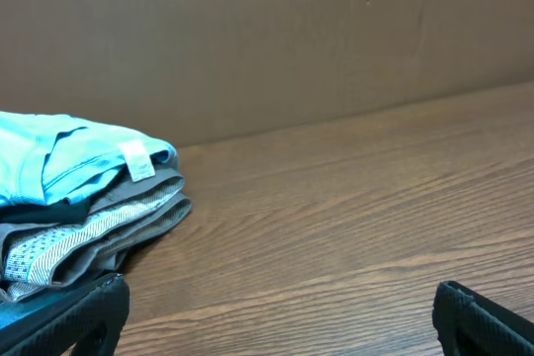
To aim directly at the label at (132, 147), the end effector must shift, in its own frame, down.
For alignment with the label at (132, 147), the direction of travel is left.
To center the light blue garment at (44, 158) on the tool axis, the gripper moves 229 mm left and 44 mm down.
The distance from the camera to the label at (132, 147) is 368 mm.
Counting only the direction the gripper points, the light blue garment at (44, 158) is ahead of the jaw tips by 210 mm.
